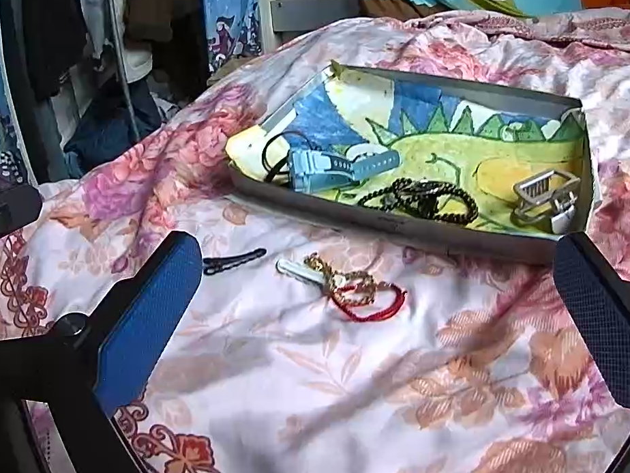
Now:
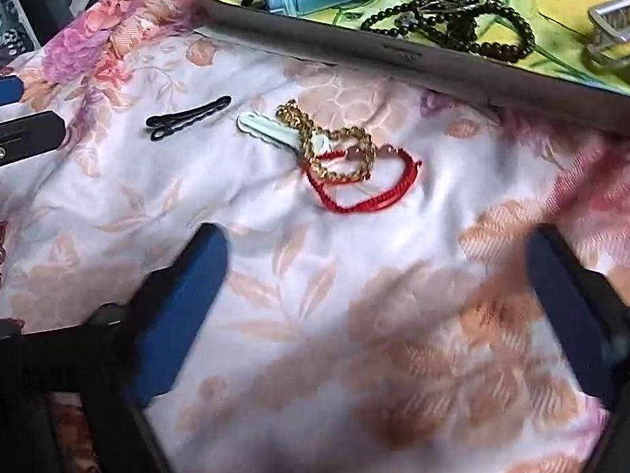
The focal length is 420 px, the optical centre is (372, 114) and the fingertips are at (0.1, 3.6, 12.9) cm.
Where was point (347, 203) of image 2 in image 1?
[362, 315]
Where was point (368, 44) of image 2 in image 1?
[366, 217]
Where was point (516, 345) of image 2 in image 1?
[481, 376]
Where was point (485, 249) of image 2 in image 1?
[453, 340]
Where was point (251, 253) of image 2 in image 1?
[306, 343]
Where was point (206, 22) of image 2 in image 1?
[232, 191]
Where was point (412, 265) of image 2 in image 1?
[408, 351]
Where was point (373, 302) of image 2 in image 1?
[388, 370]
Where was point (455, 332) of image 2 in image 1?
[445, 373]
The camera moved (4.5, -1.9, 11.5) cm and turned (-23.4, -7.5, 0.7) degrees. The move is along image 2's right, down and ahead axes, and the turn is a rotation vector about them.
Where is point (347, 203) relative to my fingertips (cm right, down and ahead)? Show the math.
In image 1: (362, 315)
Lens distortion: too large to triangulate
Depth by eye ≈ 20.0 cm
Right of the camera = (x - centre x) × depth / focal length = (347 - 372) × 20.0 / 420 = -1.2 cm
Down from the camera = (y - centre y) × depth / focal length = (203 - 114) × 20.0 / 420 = 4.2 cm
From the fingertips = (right, down, depth) - fingertips = (-1.2, 4.2, 20.0) - (0.1, 3.6, 12.9) = (-1.3, 0.6, 7.1) cm
Would the fingertips close on that exact spot? no
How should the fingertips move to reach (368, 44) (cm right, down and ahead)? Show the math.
In image 1: (366, 217)
Lens distortion: small
With the camera's turn undone = (366, 217) rotated by (23.4, 7.5, -0.7) degrees = (422, 42)
Shift in x = 422 - 368 = 54 px
Pixels from centre = 422 - 372 = 50 px
Depth = (focal length × move right - pixels from centre × move ahead) / shift = (420 × 4.5 - 50 × 11.5) / 54 = (1890 - 575) / 54 = 1315 / 54 = 24.4 cm
Right of the camera = (x - centre x) × depth / focal length = (368 - 372) × 24.4 / 420 = -0.2 cm
Down from the camera = (y - centre y) × depth / focal length = (44 - 114) × 24.4 / 420 = -4.1 cm
From the fingertips = (right, down, depth) - fingertips = (-0.2, -4.1, 24.4) - (0.1, 3.6, 12.9) = (-0.3, -7.7, 11.5) cm
Would the fingertips close on that exact spot? no
